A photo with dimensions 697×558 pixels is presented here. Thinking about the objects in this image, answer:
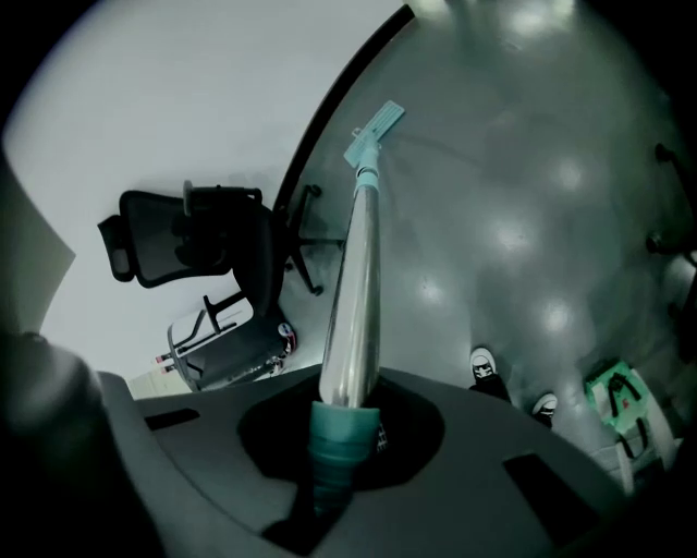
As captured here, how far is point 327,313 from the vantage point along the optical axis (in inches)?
44.15

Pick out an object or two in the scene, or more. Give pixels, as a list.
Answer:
- shaft (356,284)

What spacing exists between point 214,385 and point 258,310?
1.002 metres

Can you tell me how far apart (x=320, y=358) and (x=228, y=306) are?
0.882 metres

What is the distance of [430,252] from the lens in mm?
623

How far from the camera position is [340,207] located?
0.838m

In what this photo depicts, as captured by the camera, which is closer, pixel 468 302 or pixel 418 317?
pixel 468 302

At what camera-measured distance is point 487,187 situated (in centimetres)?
43.2

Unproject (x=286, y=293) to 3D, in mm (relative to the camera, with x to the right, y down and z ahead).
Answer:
(-546, 117, 1400)

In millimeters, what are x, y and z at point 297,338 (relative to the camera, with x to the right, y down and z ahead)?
(-489, 558, 1498)

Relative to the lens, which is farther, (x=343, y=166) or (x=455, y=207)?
(x=343, y=166)

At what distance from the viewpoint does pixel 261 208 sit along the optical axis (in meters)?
0.534

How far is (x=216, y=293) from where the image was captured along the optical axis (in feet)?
4.212

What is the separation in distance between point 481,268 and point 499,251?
90 mm

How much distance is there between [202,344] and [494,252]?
1894 millimetres

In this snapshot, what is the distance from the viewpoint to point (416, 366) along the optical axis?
30.80 inches

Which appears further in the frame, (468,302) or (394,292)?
(394,292)

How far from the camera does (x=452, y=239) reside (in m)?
0.558
